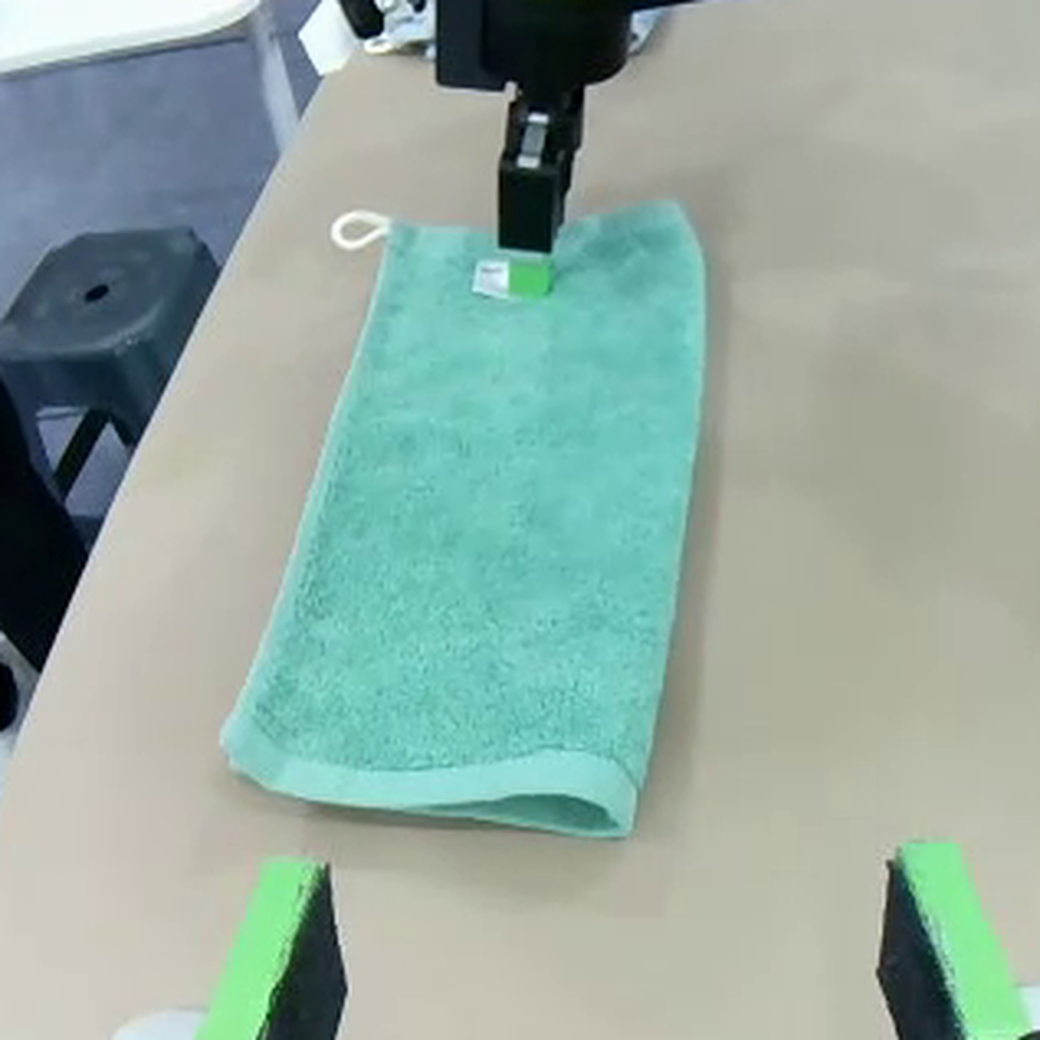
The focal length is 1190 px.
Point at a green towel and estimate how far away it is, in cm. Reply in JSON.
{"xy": [470, 621], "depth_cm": 49.0}
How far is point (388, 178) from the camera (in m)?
0.707
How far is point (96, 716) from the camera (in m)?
0.474
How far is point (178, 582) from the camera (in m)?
0.516
